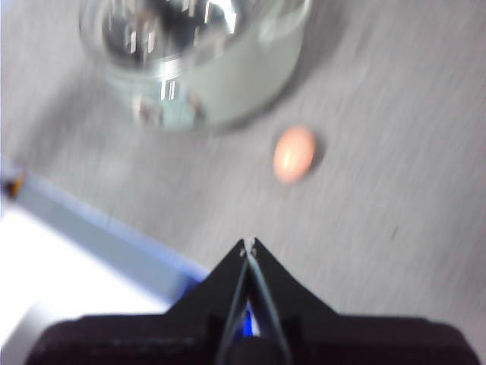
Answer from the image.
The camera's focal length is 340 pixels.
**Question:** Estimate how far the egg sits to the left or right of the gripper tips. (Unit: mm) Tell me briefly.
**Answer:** 53 mm right or so.

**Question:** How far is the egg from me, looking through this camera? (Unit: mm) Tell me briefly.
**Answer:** Somewhere near 373 mm.

